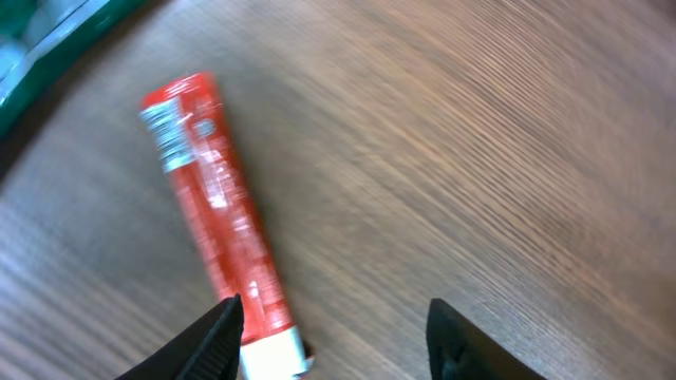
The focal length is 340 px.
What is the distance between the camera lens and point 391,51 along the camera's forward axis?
17.3cm

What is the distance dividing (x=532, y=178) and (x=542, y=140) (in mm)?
21

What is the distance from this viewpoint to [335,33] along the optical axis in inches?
6.75

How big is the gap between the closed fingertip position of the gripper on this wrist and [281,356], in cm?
6.7

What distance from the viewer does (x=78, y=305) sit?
0.506 feet

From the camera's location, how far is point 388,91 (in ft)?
0.562

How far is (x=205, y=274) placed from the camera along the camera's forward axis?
0.522ft

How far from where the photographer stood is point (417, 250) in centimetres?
16.7

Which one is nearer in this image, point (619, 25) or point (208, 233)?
point (208, 233)

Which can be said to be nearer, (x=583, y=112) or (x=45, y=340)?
(x=45, y=340)

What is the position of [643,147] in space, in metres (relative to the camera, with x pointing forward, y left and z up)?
(0.180, -0.164, 0.022)

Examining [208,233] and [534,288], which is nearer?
[208,233]

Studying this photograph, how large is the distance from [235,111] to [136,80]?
4.9 centimetres

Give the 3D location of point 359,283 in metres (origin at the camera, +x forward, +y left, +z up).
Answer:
(0.164, -0.012, -0.045)

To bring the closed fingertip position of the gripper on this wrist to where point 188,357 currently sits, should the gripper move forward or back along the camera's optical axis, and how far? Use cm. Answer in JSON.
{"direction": "back", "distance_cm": 3.3}

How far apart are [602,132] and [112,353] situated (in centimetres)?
26.5

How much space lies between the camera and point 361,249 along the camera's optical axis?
0.165m

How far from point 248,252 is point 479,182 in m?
0.117

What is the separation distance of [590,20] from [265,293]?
0.219m

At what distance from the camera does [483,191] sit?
0.172 m

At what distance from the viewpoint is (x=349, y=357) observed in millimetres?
161

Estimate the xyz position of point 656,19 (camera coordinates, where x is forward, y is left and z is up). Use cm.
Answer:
(18.5, -17.5, 9.3)

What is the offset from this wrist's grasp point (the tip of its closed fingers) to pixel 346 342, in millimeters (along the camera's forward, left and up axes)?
(67, -6, -38)

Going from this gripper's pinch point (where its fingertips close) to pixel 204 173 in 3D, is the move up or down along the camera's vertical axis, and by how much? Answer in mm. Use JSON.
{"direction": "up", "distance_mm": 42}

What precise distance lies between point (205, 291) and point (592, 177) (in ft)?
0.663
